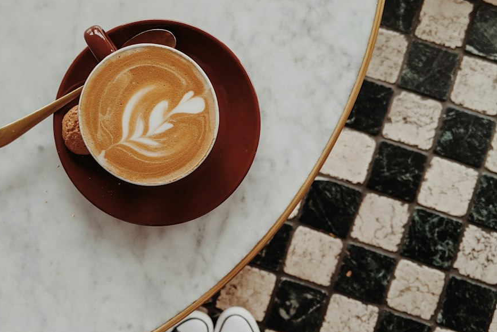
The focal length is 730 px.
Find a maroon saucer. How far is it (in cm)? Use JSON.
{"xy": [208, 173], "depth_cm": 54.5}
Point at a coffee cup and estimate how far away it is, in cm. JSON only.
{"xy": [148, 114], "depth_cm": 50.9}
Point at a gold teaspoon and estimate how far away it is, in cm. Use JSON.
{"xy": [74, 94], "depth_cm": 53.8}
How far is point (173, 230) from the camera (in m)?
0.563
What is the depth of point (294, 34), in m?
0.559
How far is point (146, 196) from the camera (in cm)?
54.5
